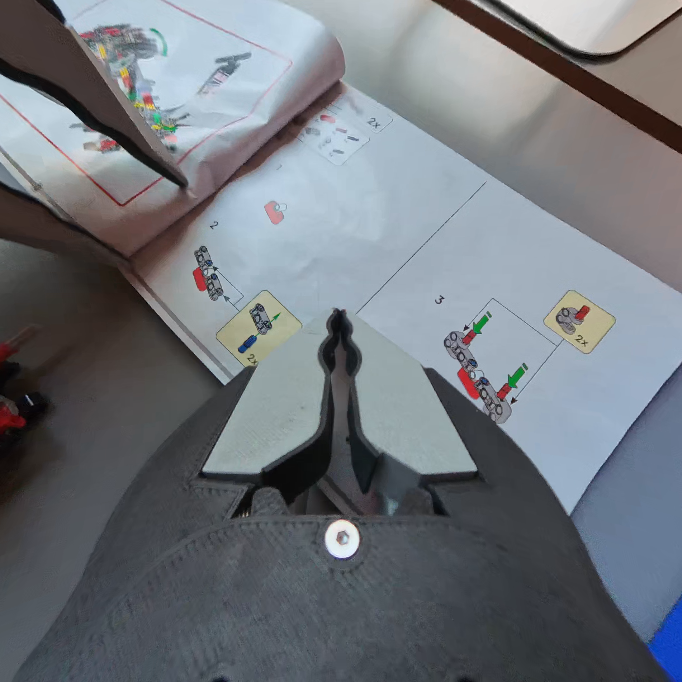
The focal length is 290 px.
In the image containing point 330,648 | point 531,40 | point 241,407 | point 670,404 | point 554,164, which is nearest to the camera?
point 330,648

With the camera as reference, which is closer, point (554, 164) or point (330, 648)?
point (330, 648)

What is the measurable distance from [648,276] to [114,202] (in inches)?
11.31

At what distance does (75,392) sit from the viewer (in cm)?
14.9

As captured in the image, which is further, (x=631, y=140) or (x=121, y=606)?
(x=631, y=140)

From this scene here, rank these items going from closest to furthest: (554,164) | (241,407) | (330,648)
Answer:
1. (330,648)
2. (241,407)
3. (554,164)

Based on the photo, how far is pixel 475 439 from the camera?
0.073 m

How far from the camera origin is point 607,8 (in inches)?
8.35

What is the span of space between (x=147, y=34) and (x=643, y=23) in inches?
13.91

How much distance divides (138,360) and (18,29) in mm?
129

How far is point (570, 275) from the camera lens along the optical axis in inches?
6.17

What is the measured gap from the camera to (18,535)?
132 millimetres

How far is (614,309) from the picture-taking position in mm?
151

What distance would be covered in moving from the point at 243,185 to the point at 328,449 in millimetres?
167

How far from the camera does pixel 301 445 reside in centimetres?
7.0

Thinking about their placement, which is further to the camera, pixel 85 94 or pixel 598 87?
pixel 598 87

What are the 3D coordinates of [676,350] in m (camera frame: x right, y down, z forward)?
(0.166, 0.005, 0.144)

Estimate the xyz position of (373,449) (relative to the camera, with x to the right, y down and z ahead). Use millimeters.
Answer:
(8, 26, 69)

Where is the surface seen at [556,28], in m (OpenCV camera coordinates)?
(0.155, -0.225, 0.208)

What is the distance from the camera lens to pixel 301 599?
1.70 inches

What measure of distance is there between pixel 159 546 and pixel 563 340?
0.179 metres

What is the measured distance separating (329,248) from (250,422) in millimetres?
116

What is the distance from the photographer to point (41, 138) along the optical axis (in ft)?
0.543
